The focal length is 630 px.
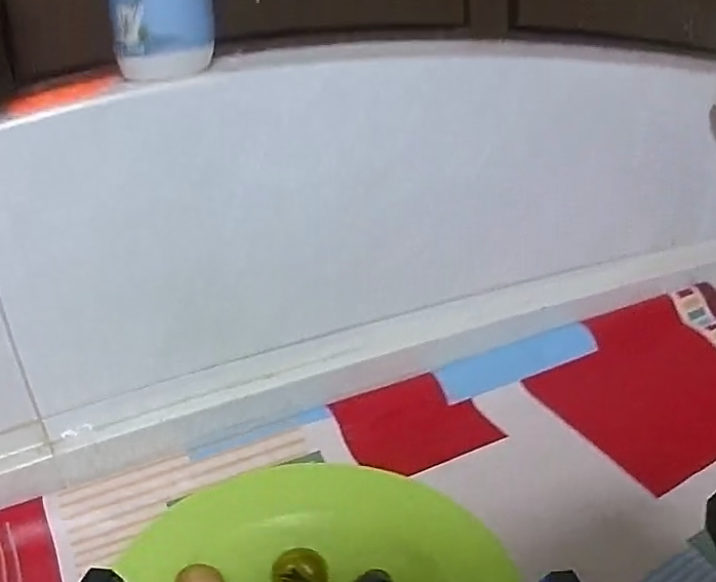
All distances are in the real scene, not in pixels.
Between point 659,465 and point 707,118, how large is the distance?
14.21 inches

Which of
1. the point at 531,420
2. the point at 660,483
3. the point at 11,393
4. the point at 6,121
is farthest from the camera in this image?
the point at 531,420

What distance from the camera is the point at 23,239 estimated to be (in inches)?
12.40

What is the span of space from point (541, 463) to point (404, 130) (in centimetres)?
23.4

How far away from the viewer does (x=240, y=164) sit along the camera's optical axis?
1.188 ft

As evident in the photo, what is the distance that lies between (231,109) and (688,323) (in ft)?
1.491

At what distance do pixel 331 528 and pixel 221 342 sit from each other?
5.51 inches

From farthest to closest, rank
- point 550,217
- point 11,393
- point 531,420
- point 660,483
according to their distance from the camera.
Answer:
1. point 550,217
2. point 531,420
3. point 660,483
4. point 11,393

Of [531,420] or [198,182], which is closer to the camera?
[198,182]

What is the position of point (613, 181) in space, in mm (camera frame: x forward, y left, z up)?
(512, -220, 102)

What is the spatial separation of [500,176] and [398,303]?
0.121 meters

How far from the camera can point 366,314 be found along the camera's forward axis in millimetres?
445

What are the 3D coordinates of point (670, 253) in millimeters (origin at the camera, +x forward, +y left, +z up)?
(586, -315, 50)

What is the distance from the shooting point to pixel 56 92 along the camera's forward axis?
328 millimetres

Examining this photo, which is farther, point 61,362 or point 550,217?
point 550,217

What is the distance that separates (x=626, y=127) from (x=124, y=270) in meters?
0.411

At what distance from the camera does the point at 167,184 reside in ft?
1.134

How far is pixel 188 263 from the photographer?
14.55 inches

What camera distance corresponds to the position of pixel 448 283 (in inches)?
18.45

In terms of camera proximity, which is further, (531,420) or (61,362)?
(531,420)

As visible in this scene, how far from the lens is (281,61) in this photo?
370mm

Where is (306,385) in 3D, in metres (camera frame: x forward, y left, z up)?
(0.422, 0.035, -0.064)

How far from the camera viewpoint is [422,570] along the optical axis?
30.5cm
